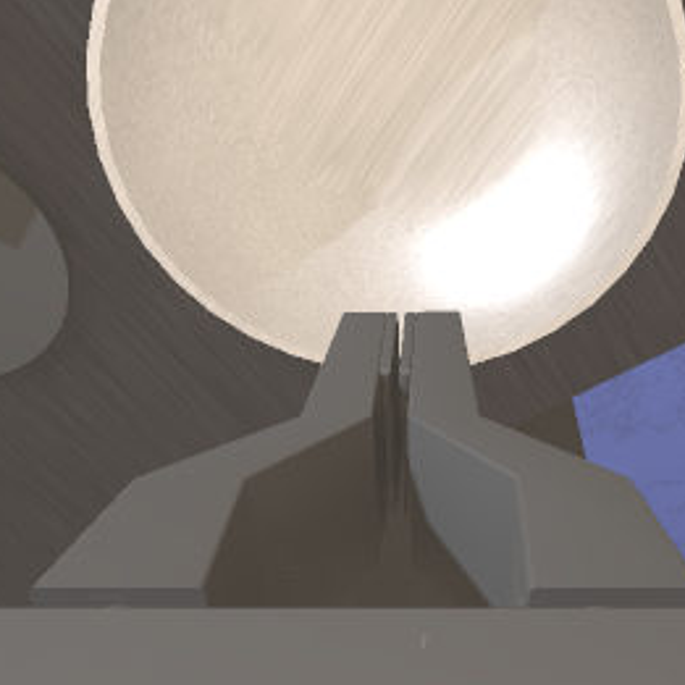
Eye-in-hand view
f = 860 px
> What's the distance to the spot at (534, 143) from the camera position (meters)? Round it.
Approximately 0.23 m
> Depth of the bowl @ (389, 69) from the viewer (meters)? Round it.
Approximately 0.23 m
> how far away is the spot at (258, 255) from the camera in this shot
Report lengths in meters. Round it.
Approximately 0.24 m
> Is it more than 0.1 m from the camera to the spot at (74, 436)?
Yes
